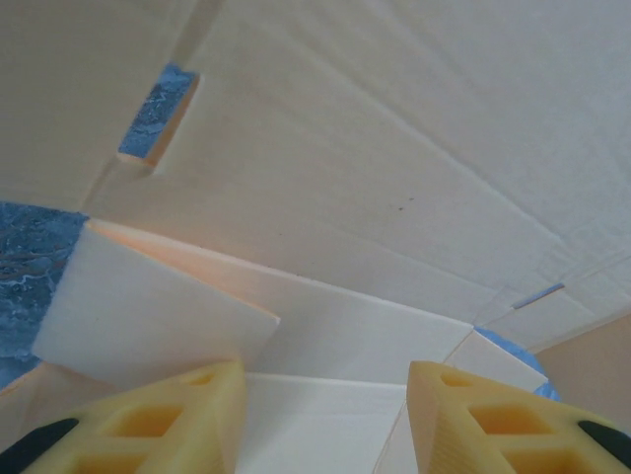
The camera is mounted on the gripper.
measured depth of point (272, 257) = 0.087 m
proximity winner point (163, 200) vs point (395, 298) = point (163, 200)
shallower of point (455, 280) and point (33, 287) = point (455, 280)
3D distance between point (163, 200) and point (201, 312) = 0.027 m
